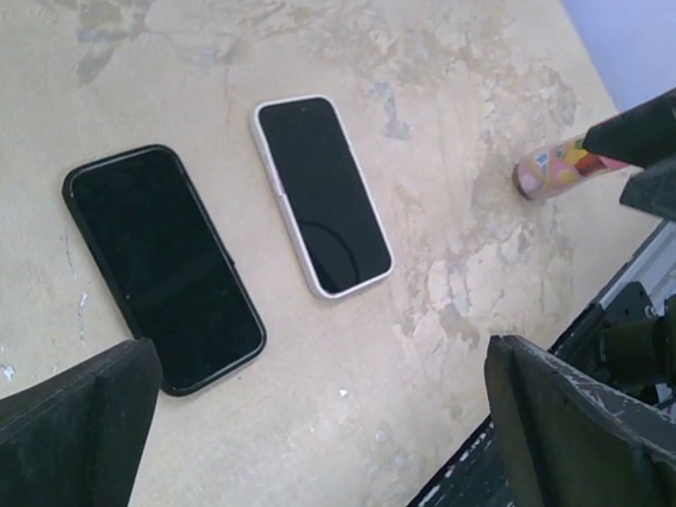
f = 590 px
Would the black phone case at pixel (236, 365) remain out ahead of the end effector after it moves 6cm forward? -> Yes
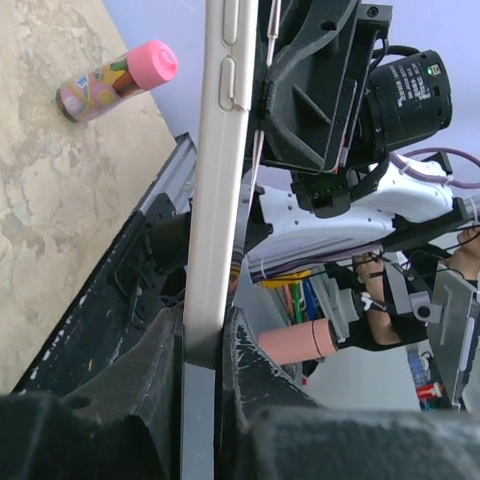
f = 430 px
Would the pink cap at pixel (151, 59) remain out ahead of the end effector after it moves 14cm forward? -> Yes
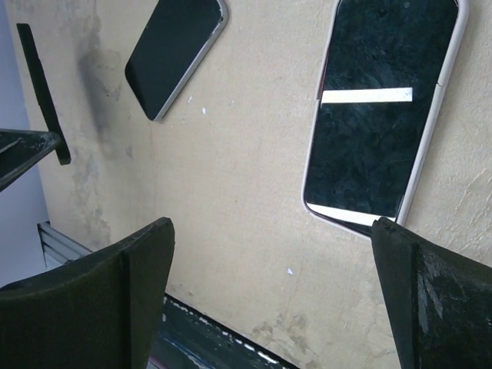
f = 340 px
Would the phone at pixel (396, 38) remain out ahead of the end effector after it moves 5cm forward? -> Yes
